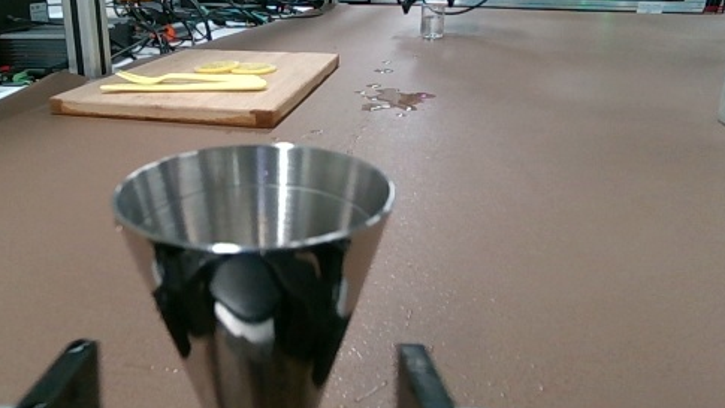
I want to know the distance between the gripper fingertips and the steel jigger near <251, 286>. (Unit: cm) 8.9 centimetres away.
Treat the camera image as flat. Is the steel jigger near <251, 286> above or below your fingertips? In the camera image, the steel jigger near <251, 286> is above the fingertips.
